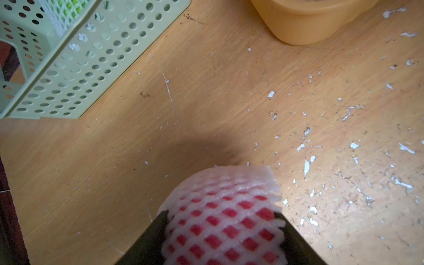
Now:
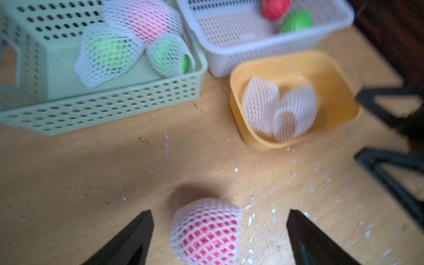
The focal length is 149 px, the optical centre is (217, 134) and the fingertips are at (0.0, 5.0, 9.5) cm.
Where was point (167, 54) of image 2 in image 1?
out of view
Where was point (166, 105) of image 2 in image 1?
[154, 37]
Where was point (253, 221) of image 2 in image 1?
[312, 166]
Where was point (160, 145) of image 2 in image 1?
[163, 94]
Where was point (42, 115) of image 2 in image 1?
[42, 100]
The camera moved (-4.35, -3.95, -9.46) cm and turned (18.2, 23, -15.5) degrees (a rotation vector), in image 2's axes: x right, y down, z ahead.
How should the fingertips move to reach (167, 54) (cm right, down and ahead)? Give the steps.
Same point in image 1: out of view, so can't triangulate
Depth by eye ~ 25.1 cm
Right of the camera ~ -8.4 cm
Down from the camera ~ -12.6 cm
Offset = (right, down, depth) - fingertips = (-8.4, -12.6, 25.1) - (0.0, 5.0, 9.5) = (-8.4, -17.6, 15.6) cm
Is that point where the fingertips would close? no
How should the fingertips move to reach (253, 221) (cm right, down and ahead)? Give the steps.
Same point in image 1: (312, 166)
Lens distortion: small
Without the rotation = (312, 166) rotated by (-18.2, -23, 15.5) degrees = (232, 229)
Parallax in x = 232 - 253 = -21 px
Pixels from centre = 232 - 217 = 15 px
Depth = (focal length * move right - pixels from centre * move ahead) / parallax = (149 * (-4.35) - 15 * (-9.46)) / (-21) = (-648.15 - (-141.9)) / (-21) = -506.25 / (-21) = 24.1 cm
Right of the camera ~ 5.8 cm
Down from the camera ~ 13.2 cm
Offset = (right, down, depth) - fingertips = (5.8, 13.2, 24.1) - (0.0, 5.0, 9.5) = (5.8, 8.2, 14.6) cm
Is that point where the fingertips would close? no
